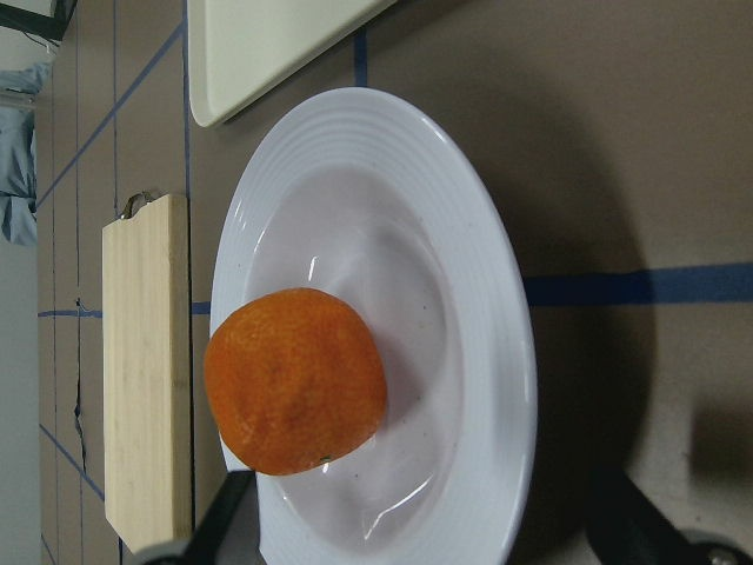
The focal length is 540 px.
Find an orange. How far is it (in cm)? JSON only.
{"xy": [294, 376], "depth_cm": 19.8}
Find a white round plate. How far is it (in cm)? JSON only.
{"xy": [359, 205], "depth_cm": 23.1}
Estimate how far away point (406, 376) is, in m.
0.23
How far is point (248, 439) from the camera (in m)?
0.20
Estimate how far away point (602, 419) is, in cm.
16.3
